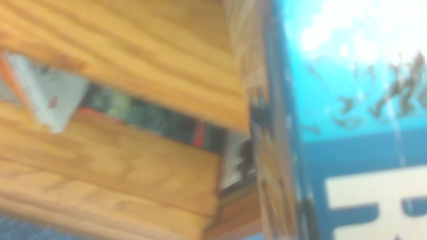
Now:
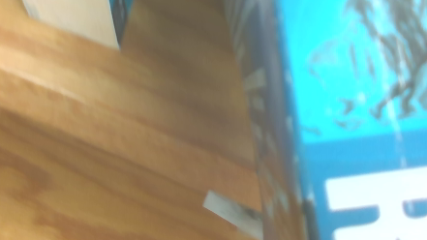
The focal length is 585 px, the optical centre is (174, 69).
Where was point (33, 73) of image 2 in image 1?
out of view
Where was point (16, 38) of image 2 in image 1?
out of view
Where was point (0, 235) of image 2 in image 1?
out of view
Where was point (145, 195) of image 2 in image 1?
out of view
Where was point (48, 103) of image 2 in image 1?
out of view
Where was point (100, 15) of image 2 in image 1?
out of view
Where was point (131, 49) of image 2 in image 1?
out of view
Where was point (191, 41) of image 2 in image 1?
out of view
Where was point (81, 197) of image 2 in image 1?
out of view
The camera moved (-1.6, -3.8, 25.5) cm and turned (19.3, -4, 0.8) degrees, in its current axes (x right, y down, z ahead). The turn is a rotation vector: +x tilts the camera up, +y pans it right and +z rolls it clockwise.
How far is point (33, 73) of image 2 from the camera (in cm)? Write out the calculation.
Match in image 1: out of view, so can't triangulate
Depth ≈ 20.1 cm
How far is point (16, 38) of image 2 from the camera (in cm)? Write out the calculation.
Match in image 1: out of view, so can't triangulate
Depth ≈ 20.9 cm
